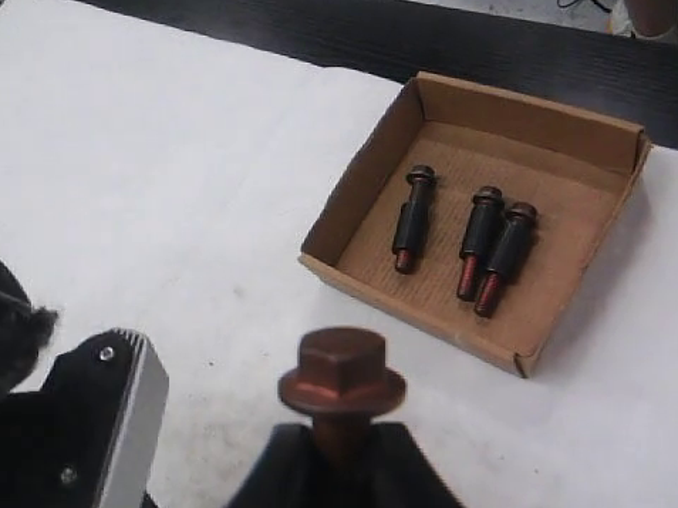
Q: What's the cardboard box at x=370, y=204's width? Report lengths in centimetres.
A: ~16.0 cm
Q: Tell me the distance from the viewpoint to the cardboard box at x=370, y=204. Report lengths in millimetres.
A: ~474 mm
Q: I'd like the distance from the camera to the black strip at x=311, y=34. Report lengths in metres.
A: ~0.575 m
